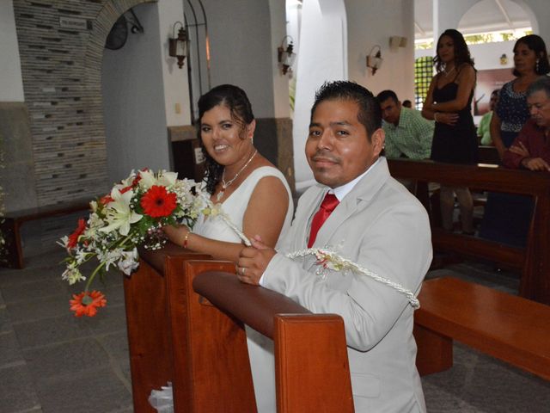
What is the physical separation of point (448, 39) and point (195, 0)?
18.3 ft

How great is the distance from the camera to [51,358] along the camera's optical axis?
136 inches

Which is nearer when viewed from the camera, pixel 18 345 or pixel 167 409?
pixel 167 409

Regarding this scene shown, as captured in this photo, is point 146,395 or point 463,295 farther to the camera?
point 463,295

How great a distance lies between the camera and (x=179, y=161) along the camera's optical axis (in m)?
7.44

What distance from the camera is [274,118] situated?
9375mm

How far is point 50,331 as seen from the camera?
12.7 ft

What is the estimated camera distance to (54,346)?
11.9 feet

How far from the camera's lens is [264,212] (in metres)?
2.25

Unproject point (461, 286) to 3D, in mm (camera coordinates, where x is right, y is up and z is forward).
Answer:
(934, -397, 2877)

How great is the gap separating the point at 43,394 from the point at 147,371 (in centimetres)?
115

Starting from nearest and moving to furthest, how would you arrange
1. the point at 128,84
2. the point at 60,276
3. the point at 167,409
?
the point at 167,409 → the point at 60,276 → the point at 128,84

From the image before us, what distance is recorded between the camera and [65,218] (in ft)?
21.3

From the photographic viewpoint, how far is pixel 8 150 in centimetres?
584

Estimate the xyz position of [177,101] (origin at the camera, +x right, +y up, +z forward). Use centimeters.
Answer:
(-126, 136, 745)

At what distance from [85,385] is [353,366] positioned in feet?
7.09

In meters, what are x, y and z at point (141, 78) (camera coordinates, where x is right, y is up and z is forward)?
(-1.74, 1.66, 7.51)

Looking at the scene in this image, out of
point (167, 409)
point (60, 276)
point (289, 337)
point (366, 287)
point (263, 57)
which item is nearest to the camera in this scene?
point (289, 337)

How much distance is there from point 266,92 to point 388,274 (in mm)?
8338

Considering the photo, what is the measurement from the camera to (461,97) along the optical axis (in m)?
4.69

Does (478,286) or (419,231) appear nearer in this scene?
(419,231)

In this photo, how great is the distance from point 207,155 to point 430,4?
16904 millimetres

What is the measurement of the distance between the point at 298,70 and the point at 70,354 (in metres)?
9.46
